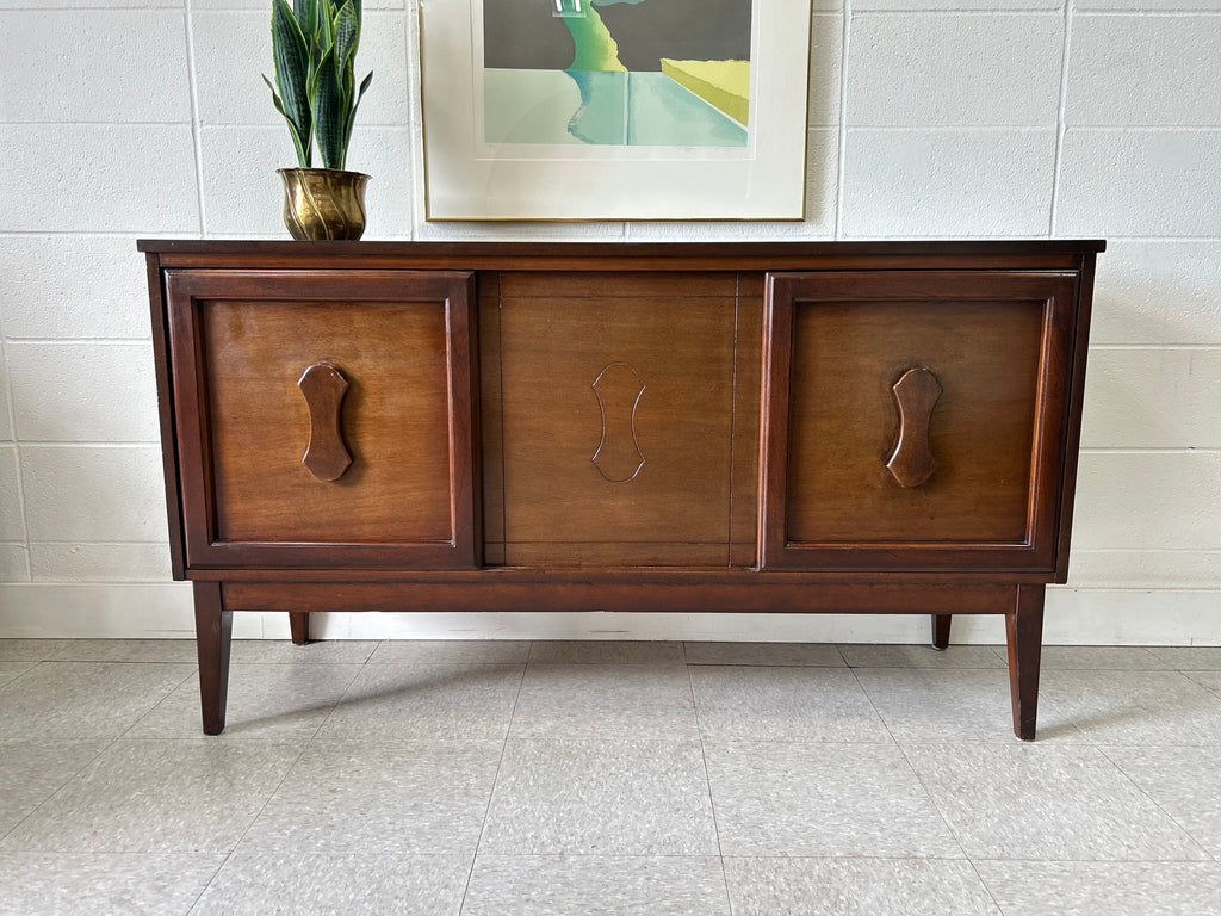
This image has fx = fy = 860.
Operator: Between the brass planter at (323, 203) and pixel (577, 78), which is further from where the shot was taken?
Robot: pixel (577, 78)
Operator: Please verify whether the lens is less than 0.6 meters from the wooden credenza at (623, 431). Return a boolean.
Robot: false
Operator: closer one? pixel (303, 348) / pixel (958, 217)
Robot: pixel (303, 348)
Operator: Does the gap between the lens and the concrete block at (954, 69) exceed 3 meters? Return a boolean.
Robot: false
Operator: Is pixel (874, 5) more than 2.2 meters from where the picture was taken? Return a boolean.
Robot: false
